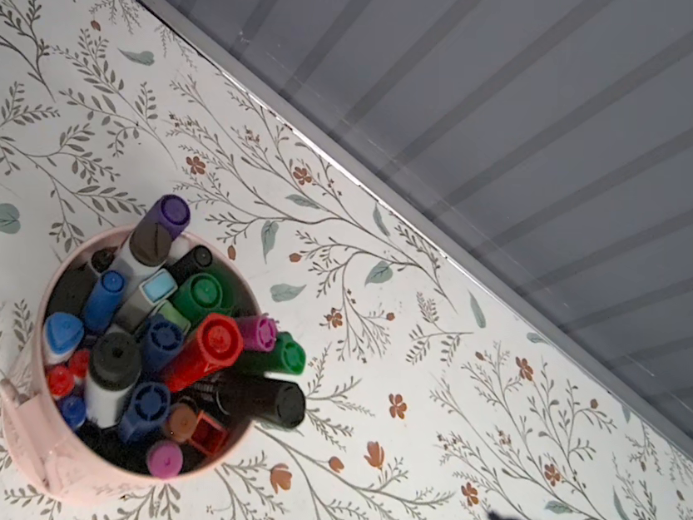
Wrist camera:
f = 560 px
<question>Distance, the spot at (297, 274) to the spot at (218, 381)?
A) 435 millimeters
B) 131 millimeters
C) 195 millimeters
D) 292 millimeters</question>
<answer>C) 195 millimeters</answer>
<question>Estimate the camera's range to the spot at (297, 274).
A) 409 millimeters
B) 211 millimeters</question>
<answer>A) 409 millimeters</answer>
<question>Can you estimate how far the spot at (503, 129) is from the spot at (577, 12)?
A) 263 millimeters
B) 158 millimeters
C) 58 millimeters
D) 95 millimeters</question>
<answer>D) 95 millimeters</answer>
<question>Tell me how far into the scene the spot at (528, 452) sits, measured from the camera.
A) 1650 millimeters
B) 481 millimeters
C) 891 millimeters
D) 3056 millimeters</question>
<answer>B) 481 millimeters</answer>
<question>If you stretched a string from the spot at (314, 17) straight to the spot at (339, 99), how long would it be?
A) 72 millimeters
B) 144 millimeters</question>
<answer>A) 72 millimeters</answer>
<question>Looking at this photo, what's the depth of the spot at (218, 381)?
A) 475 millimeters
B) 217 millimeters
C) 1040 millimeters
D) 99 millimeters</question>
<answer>B) 217 millimeters</answer>
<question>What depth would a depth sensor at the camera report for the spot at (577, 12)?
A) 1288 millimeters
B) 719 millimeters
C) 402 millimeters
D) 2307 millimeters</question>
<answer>C) 402 millimeters</answer>
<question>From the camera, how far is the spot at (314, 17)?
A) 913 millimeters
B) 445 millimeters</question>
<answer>B) 445 millimeters</answer>
